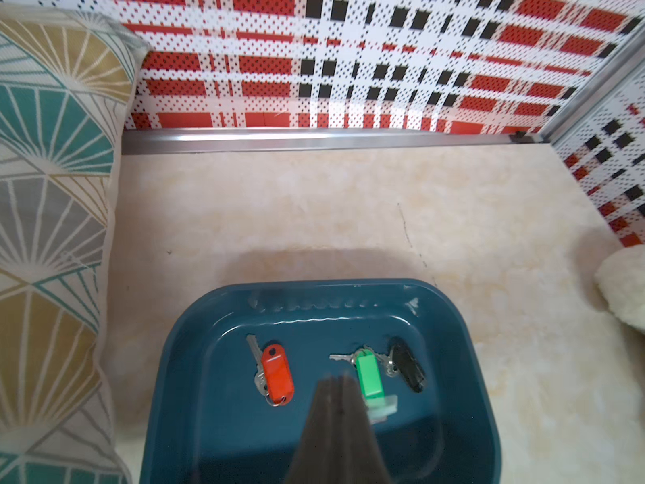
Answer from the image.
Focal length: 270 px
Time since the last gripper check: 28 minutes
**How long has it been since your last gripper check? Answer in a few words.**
28 minutes

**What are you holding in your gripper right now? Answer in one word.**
Nothing

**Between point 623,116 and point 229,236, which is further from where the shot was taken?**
point 623,116

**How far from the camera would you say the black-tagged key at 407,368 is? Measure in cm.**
27.4

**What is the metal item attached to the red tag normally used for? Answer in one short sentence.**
It is normally used to open and close a lock.

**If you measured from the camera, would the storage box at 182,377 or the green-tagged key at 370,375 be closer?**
storage box

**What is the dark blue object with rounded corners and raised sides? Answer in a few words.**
A plastic tray

